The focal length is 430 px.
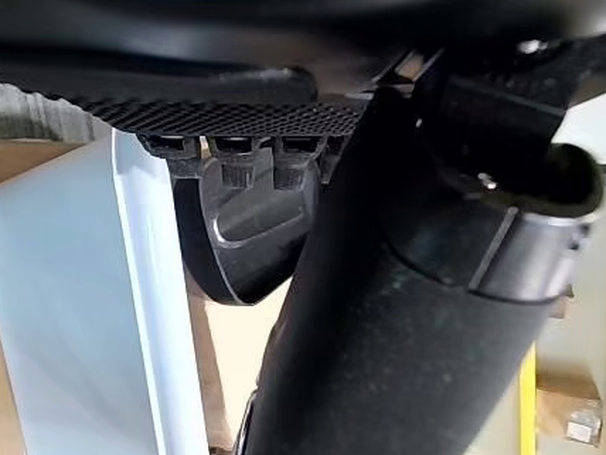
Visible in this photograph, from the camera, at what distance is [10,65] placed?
0.192 ft

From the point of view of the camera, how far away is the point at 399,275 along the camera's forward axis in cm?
6.8

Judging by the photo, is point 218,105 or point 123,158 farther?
point 123,158

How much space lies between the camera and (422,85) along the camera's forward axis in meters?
0.065

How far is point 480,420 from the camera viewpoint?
8.0 centimetres

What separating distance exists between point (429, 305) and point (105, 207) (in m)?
0.278

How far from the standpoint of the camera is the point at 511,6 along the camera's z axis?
5.0 cm

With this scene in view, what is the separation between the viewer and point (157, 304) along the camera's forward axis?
0.280 metres

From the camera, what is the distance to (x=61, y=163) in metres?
0.323

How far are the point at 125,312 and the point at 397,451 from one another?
26.9 cm

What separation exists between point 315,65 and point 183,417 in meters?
0.297

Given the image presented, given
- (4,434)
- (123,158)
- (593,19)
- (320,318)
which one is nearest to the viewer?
(593,19)

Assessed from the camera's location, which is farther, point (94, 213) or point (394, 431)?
point (94, 213)

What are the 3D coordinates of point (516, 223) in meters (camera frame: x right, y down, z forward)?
(0.029, -0.001, 0.062)

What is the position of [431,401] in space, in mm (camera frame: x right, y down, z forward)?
(21, 30, 76)

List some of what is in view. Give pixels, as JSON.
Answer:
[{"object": "box wall", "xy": [84, 321]}]

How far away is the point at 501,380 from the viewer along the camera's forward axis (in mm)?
76
